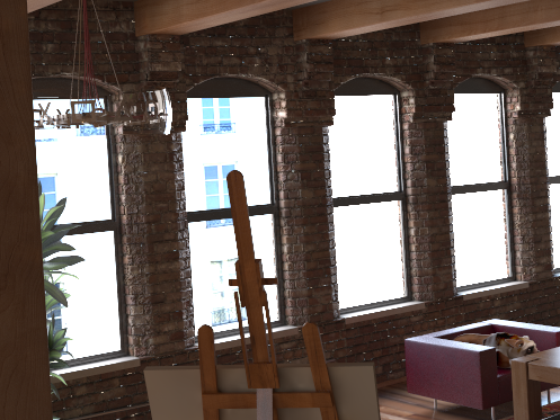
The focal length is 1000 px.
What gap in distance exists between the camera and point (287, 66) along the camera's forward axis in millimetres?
8444

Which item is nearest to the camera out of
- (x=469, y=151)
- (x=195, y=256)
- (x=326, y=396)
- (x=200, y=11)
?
(x=326, y=396)

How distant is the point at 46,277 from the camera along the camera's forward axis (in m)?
6.91

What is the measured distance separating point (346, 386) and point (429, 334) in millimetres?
5496

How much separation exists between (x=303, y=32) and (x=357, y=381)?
5824 mm

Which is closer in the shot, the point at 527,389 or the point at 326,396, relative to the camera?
the point at 326,396

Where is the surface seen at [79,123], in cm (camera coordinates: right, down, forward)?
(-95, -42, 486)

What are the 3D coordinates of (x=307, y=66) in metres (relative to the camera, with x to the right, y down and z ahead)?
(0.23, -1.21, 8.37)

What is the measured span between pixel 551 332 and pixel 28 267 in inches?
252

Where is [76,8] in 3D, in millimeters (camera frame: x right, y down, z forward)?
(-1484, -1477, 7393)

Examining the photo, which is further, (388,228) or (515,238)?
(515,238)

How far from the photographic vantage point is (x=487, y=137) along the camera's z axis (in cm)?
1016

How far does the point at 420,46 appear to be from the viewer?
9.31m

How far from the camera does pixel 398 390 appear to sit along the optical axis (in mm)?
8951

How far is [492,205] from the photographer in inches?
400

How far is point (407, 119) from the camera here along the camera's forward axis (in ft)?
30.7

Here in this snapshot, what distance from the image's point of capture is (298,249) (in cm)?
862

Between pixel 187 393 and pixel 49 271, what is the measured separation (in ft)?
12.3

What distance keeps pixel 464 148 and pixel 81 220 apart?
4.11m

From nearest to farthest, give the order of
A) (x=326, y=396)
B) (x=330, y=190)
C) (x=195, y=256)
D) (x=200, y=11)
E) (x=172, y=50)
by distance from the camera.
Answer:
(x=326, y=396) < (x=200, y=11) < (x=172, y=50) < (x=195, y=256) < (x=330, y=190)

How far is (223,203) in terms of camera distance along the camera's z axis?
8393mm

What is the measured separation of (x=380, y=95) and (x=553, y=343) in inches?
112

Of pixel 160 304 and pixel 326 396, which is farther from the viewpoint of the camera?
pixel 160 304
